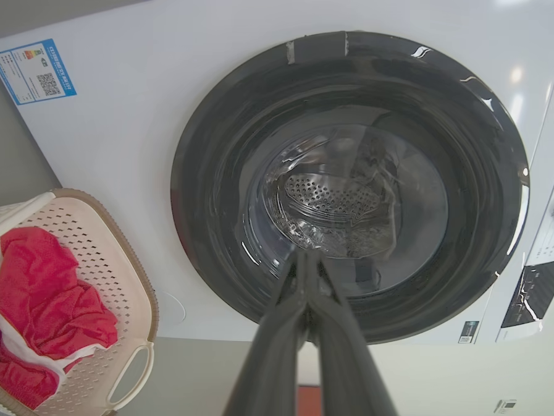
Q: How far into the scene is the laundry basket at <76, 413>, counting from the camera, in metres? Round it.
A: About 0.42m.
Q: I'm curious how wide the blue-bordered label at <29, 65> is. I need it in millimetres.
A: 74mm or so.
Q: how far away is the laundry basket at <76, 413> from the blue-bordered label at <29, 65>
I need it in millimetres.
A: They're about 502mm apart.
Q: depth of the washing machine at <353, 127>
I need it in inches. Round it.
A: About 17in from the camera.
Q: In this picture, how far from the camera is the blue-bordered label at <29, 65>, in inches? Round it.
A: 16in from the camera.
